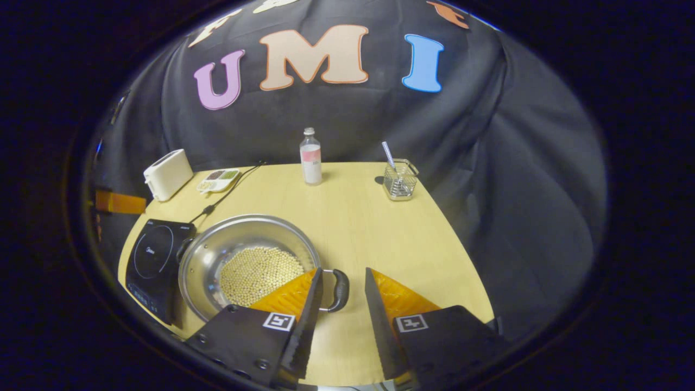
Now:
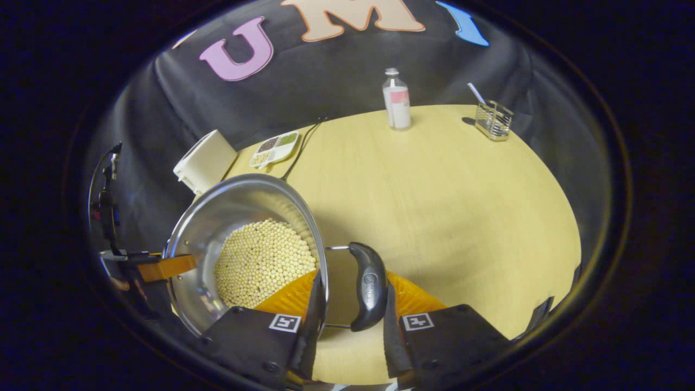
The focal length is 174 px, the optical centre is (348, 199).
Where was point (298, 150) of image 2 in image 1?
[232, 186]
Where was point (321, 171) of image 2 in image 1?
[236, 207]
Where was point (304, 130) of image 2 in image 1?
[244, 169]
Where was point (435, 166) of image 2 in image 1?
[314, 219]
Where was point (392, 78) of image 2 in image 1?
[308, 138]
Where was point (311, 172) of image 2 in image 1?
[230, 206]
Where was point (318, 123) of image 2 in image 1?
[258, 165]
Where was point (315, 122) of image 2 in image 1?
[256, 164]
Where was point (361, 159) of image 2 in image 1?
[265, 204]
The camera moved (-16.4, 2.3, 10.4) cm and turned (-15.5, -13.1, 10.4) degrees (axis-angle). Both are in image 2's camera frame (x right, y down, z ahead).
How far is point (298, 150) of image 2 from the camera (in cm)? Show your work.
In image 1: (232, 186)
Lens distortion: too large to triangulate
Estimated depth ≈ 49.0 cm
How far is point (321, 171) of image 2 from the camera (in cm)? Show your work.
In image 1: (236, 207)
Lens distortion: too large to triangulate
Estimated depth ≈ 40.0 cm
